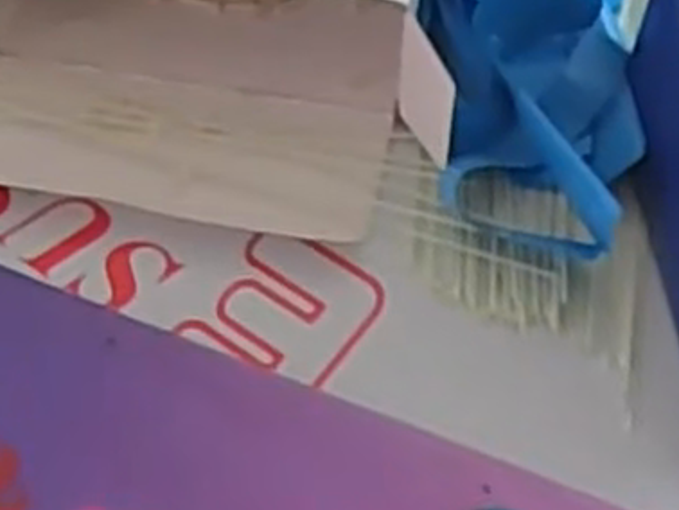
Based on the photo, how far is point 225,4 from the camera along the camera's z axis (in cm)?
68.6

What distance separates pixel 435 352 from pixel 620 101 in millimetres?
153

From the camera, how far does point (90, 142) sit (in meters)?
0.629

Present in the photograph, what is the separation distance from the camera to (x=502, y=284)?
1.918ft

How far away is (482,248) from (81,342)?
181 mm

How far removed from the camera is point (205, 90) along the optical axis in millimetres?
648

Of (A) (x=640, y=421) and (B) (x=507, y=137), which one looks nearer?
(A) (x=640, y=421)

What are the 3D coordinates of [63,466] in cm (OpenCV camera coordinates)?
(-11.2, 8.6, 53.7)

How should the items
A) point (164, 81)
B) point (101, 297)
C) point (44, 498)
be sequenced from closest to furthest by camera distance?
point (44, 498) → point (101, 297) → point (164, 81)

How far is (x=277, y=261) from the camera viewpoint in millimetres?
597

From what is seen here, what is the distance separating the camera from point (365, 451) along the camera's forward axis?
0.545 meters

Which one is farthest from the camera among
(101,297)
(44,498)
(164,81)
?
(164,81)

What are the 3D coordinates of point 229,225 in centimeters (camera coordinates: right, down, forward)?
(-5.1, -1.4, 60.7)

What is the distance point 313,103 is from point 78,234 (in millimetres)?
131

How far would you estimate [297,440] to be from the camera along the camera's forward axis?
1.795ft

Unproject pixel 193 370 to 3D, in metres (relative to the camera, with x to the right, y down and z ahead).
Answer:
(-0.062, 0.049, 0.566)

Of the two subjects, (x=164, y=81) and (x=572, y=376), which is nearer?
(x=572, y=376)

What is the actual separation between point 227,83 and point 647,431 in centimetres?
25.9

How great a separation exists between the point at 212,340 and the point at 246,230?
5.8 cm

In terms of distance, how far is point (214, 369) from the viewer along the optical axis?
0.565 m

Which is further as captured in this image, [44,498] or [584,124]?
[584,124]

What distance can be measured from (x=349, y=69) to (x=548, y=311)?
16.3 centimetres

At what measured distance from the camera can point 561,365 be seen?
56.5cm
